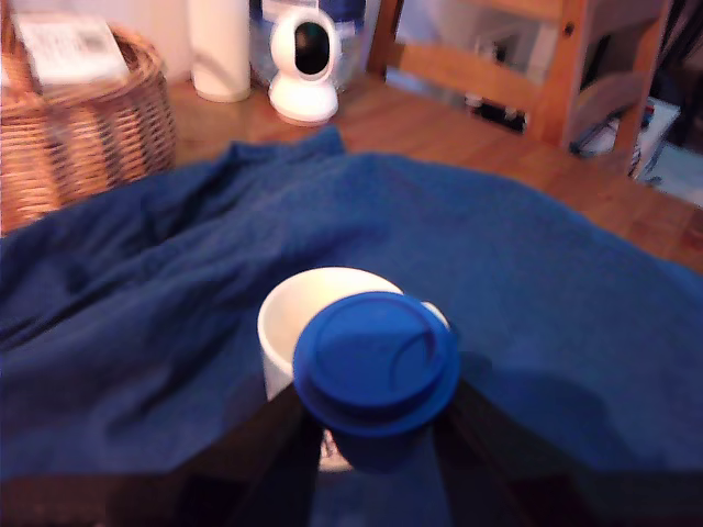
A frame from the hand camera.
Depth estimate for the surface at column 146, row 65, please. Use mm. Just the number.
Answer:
385
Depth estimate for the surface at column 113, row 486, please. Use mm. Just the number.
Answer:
55
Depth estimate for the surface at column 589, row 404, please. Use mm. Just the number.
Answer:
316
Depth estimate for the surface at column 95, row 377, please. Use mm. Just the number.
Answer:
258
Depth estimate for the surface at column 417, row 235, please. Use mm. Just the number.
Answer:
425
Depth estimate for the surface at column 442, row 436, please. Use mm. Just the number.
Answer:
108
